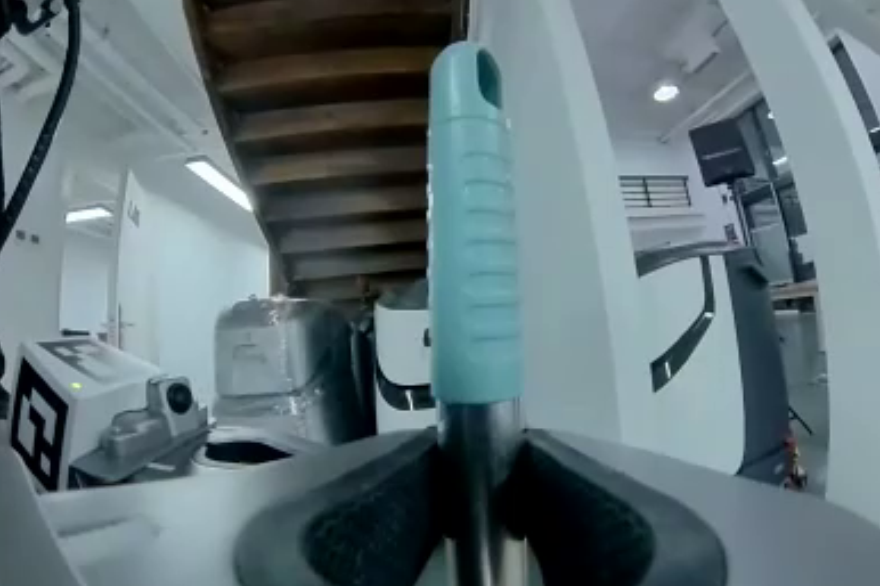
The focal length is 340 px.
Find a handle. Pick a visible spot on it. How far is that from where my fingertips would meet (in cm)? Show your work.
Where the fingertips would meet: pixel (466, 422), depth ≈ 10.7 cm
Handle: pixel (470, 163), depth ≈ 9.5 cm
Forward = object depth − fingertip depth = 9.5 − 10.7 = -1.2 cm
Right of the fingertips ≈ 0.2 cm
Down from the fingertips ≈ -8.1 cm
Distance = √(forward² + right² + down²) = √((-1.2)² + 0.2² + (-8.1)²) = 8.2 cm
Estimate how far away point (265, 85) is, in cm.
138.0
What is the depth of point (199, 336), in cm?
256.6
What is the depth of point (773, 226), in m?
5.604
